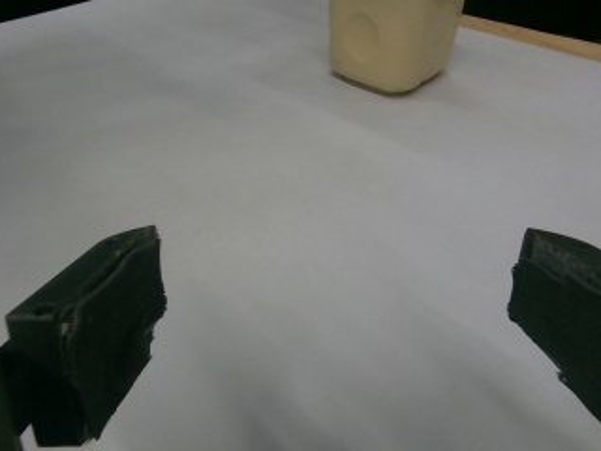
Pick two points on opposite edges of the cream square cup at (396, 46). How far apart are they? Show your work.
True span ≈ 9.4 cm
Opposite edges: (331, 46), (451, 46)
Apparent span = 451 − 331 = 120 px
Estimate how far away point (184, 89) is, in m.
0.342
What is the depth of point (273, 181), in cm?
25.0
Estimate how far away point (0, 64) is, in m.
0.391
